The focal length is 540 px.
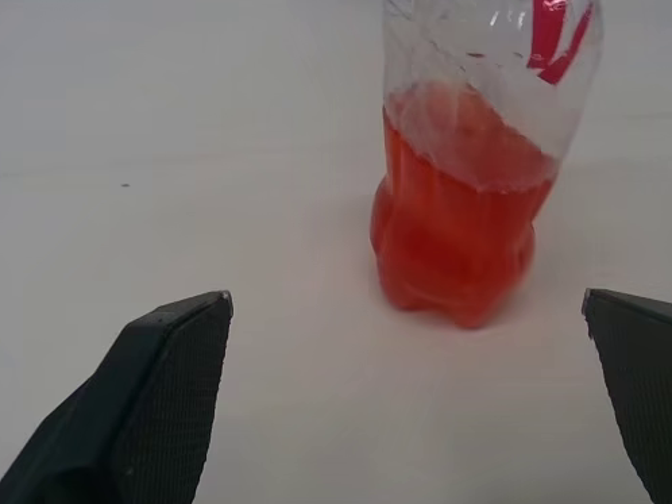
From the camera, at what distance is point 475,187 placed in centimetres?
14.9

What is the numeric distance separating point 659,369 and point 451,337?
0.122 metres

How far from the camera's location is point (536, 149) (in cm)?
14.2

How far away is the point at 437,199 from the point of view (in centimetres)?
15.8

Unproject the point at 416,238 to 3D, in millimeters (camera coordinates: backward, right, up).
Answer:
(-173, 26, 4)

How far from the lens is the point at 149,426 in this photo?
66 millimetres

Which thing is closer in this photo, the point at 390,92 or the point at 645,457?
the point at 645,457

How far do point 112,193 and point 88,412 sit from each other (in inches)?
8.90

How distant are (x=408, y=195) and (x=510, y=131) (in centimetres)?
4.0

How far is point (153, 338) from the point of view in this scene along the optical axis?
0.075 meters

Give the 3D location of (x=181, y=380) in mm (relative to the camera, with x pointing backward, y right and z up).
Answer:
(-77, -22, -18)

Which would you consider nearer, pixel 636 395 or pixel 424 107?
pixel 636 395

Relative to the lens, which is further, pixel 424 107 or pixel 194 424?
pixel 424 107

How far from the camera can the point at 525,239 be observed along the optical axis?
0.172m

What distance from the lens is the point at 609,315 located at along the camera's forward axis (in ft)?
0.307

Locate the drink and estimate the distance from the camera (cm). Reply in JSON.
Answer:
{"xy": [456, 234], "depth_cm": 16.3}

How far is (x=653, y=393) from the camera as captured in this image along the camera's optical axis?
7.7cm

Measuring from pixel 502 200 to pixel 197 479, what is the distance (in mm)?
109
